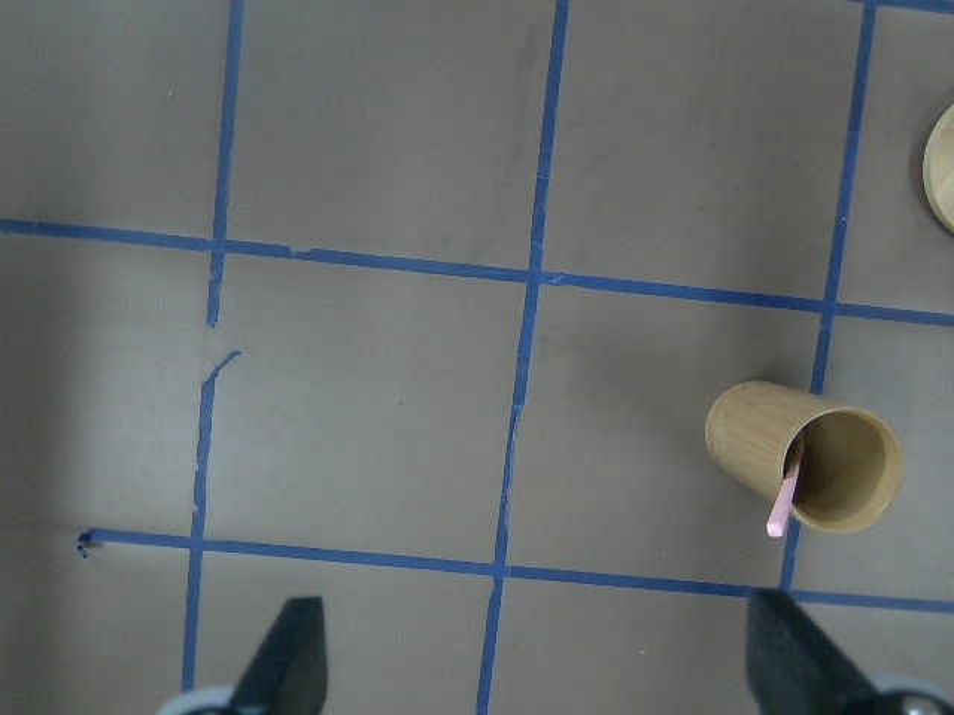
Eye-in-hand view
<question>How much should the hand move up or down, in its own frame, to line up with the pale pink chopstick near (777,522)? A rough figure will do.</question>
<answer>0.05 m down</answer>
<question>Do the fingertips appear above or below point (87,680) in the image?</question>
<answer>above</answer>
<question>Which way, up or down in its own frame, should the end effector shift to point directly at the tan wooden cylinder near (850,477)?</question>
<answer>down</answer>
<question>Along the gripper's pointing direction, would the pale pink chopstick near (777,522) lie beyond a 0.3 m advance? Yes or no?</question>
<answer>no</answer>
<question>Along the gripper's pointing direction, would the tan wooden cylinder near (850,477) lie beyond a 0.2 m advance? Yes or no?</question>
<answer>yes</answer>
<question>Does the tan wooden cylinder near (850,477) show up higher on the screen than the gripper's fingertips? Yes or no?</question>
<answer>yes</answer>
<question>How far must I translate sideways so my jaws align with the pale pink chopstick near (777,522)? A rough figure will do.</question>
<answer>0.14 m right</answer>
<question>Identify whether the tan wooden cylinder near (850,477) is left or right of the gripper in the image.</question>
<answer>right</answer>
